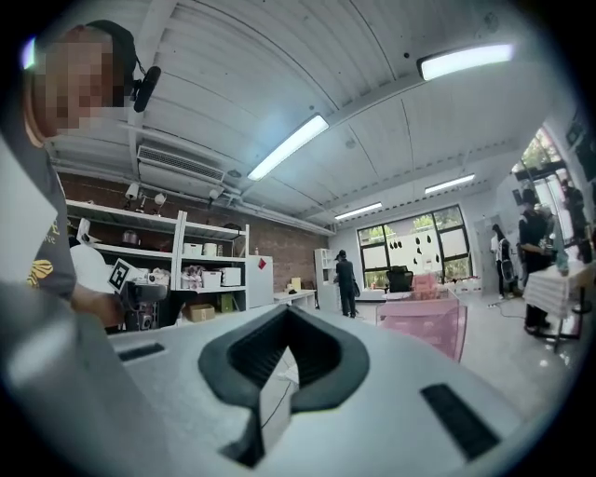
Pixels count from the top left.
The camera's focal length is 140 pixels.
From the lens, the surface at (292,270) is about 12.2 feet away.
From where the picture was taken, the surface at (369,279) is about 14.2 feet away.
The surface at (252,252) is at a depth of 9.7 feet.
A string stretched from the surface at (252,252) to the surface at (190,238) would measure 4.2 feet.
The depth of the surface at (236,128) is 4.5 feet.
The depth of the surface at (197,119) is 3.8 feet.
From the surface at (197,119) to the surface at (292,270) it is 11.8 feet.
